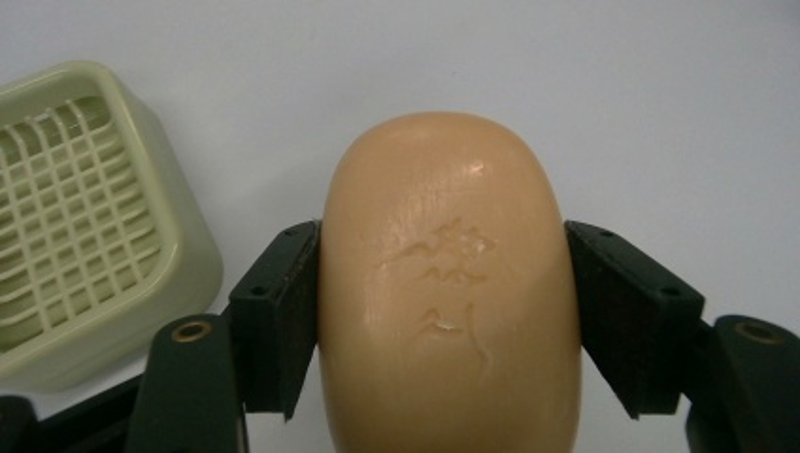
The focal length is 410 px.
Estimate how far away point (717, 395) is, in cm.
6.0
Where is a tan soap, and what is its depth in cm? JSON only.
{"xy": [451, 336], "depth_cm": 7.3}
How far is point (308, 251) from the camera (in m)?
0.084
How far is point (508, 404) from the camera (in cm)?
7.2
